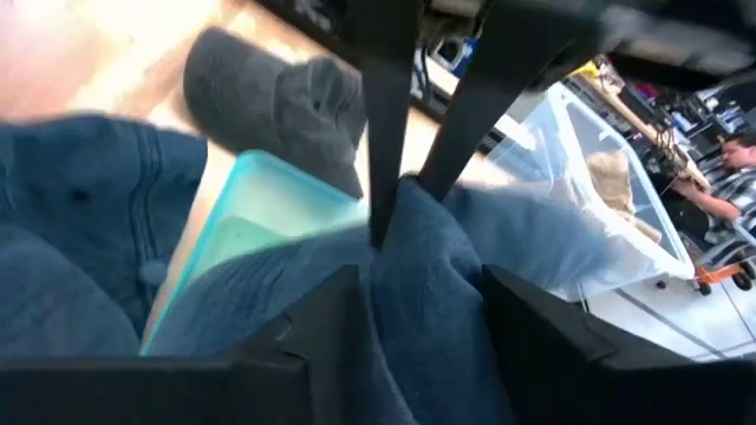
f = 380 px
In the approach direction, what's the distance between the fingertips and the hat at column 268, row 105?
25.3cm.

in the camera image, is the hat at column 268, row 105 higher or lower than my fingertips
The hat at column 268, row 105 is higher in the camera image.

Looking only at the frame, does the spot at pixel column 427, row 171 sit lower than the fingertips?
No.

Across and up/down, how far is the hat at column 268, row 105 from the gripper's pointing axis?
Move 11.0cm to the left and 2.9cm up.

